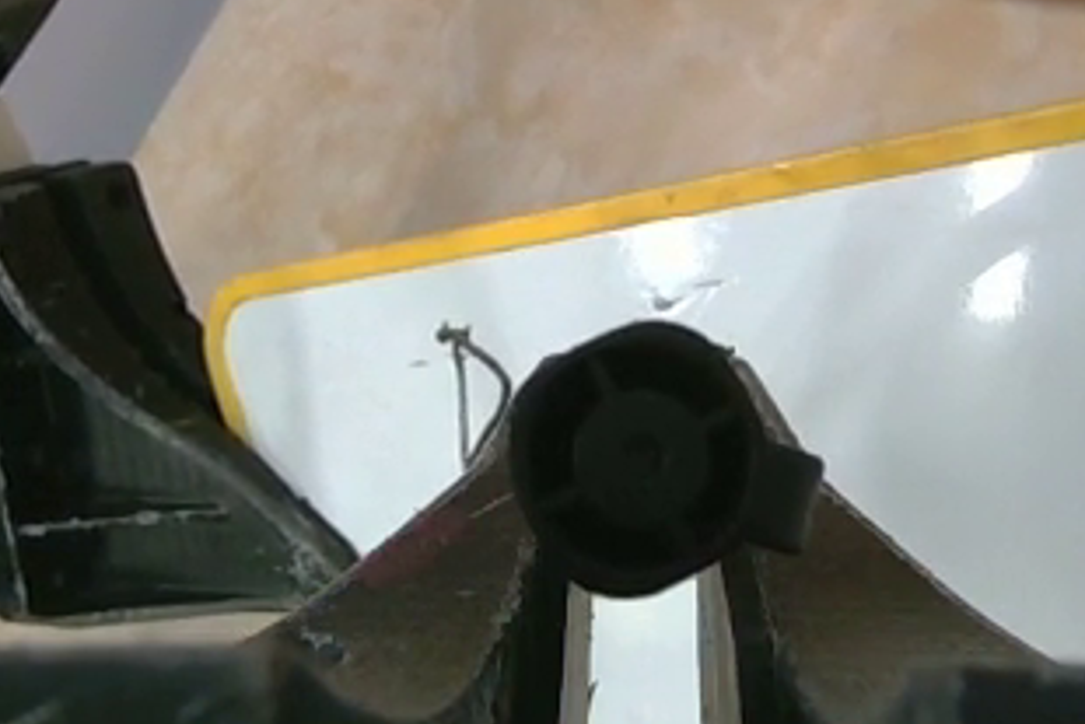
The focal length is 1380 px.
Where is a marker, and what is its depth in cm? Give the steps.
Location: (635, 442)
Endpoints: (520, 498), (767, 420)
Apparent span = sqrt((767 - 520)^2 + (498 - 420)^2) = 259 px
Actual span: about 1.8 cm
Depth = focal length * actual span / apparent span = 1380 * 1.8 / 259 = 9.6 cm
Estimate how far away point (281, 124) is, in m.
0.618
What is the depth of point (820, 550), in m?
0.098
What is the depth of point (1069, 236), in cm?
19.3
